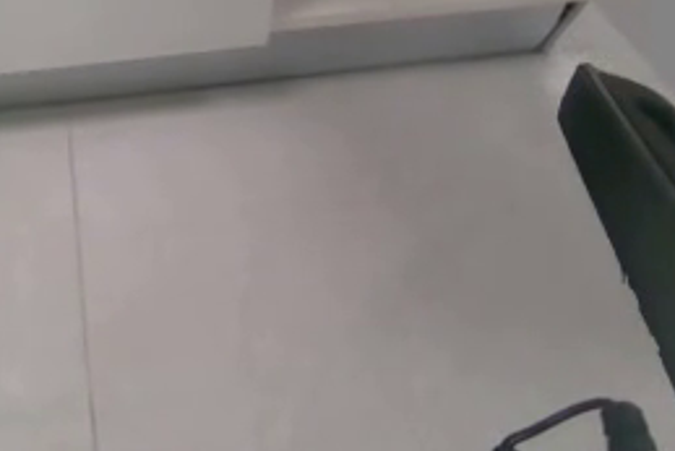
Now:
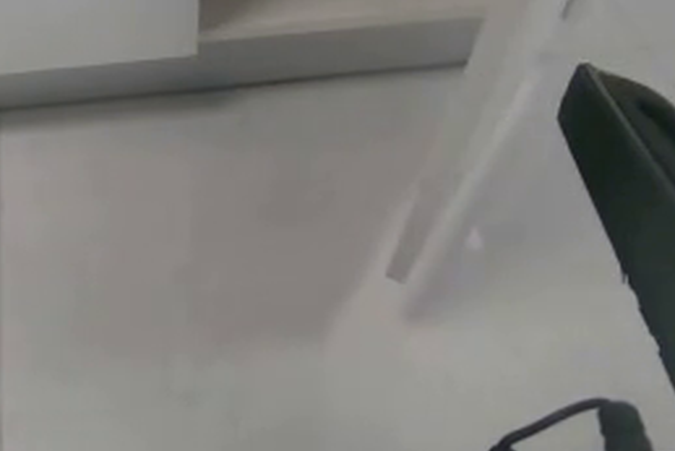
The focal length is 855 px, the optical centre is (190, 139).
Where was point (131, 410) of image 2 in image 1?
[219, 392]
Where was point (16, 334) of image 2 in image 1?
[101, 320]
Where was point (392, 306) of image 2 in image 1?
[467, 289]
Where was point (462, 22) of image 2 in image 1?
[522, 11]
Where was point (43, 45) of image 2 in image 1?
[121, 37]
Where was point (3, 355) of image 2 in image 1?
[90, 340]
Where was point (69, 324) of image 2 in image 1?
[152, 309]
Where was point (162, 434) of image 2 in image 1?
[251, 414]
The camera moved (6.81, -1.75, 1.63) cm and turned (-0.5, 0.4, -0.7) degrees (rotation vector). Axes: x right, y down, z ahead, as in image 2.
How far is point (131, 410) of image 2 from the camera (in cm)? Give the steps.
In image 1: (219, 392)
Lens distortion: small
Without the rotation = (219, 392) rotated by (0.5, -0.4, 0.7) degrees = (210, 384)
Parallax in x = 210 - 131 = 79 px
Pixels from centre = 210 - 190 = 20 px
Depth = (focal length * move right - pixels from centre * move ahead) / parallax = (855 * 6.81 - 20 * 1.63) / 79 = (5822.55 - 32.6) / 79 = 5789.95 / 79 = 73.3 cm
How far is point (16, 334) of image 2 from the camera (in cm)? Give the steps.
In image 1: (101, 320)
Lens distortion: small
Without the rotation = (101, 320) rotated by (0.5, -0.4, 0.7) degrees = (93, 311)
Parallax in x = 93 - 16 = 77 px
Pixels from centre = 93 - 190 = -97 px
Depth = (focal length * move right - pixels from centre * move ahead) / parallax = (855 * 6.81 - (-97) * 1.63) / 77 = (5822.55 - (-158.11)) / 77 = 5980.66 / 77 = 77.7 cm
